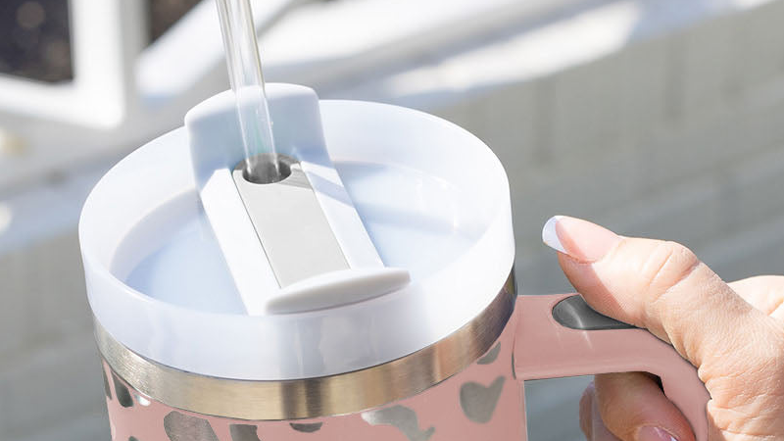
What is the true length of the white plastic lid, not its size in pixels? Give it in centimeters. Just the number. 9.8
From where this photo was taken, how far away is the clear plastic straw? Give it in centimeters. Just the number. 53.9
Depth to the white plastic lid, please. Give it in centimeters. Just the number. 56.9
